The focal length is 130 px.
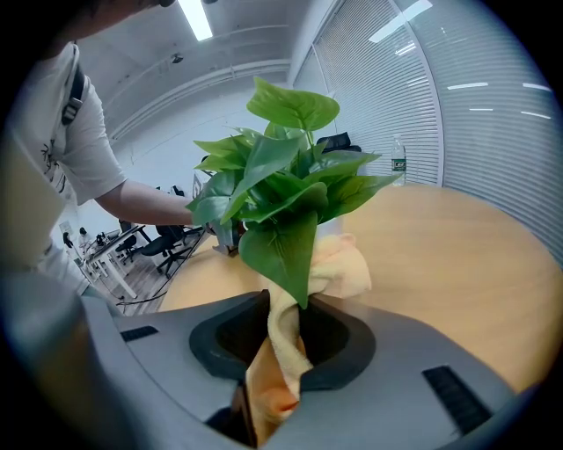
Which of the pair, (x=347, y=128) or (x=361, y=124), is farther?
(x=347, y=128)

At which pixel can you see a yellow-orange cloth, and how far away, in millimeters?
(339,269), 103 millimeters

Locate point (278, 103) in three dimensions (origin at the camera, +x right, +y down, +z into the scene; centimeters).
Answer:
(-0.4, -8.3, 7.2)

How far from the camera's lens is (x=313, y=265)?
10.1cm

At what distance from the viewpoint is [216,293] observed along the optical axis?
172mm

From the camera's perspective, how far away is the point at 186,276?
22.1cm

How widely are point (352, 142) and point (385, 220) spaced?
1257mm

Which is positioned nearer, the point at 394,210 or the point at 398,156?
the point at 394,210

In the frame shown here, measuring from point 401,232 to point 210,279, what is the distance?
36.0 centimetres

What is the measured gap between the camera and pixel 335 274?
10.2 centimetres

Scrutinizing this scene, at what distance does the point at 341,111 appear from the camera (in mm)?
1054

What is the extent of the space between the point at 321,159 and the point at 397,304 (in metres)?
0.174

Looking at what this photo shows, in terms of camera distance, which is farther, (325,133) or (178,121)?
(178,121)

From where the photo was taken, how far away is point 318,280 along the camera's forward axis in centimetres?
9.9

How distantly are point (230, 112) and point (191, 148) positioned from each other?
1041 mm

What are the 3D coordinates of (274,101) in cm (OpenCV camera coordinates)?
(-0.6, -8.3, 7.1)

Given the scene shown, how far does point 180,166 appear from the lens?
7.397ft

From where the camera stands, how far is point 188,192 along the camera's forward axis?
2.471 m
